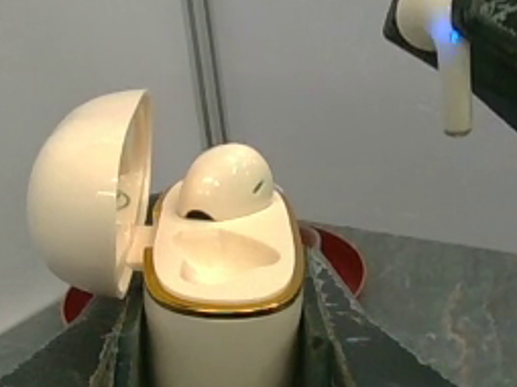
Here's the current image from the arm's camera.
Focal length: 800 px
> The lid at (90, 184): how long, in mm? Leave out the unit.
31
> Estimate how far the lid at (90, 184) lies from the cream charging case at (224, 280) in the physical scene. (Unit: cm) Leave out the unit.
2.5
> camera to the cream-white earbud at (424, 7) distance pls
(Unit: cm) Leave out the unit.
15.4
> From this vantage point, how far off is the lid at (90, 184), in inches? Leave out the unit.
4.8
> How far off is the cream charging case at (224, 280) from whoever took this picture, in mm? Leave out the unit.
120
